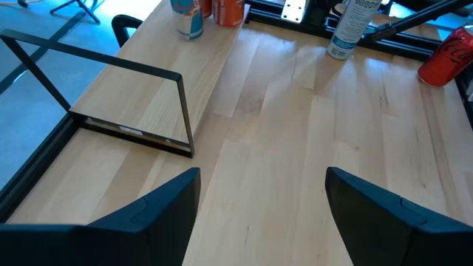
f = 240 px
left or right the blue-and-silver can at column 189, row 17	Left
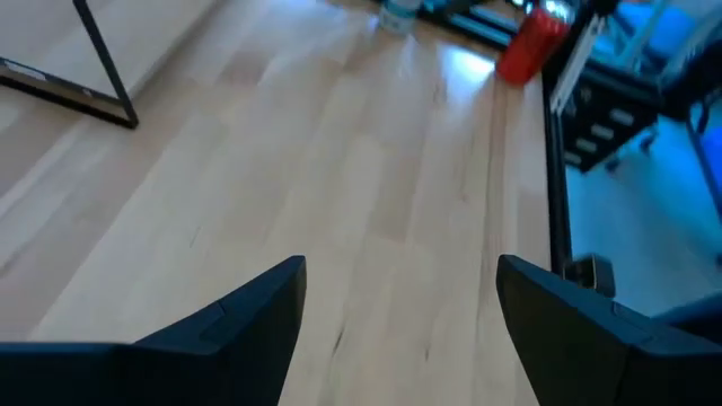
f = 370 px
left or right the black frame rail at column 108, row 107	Left
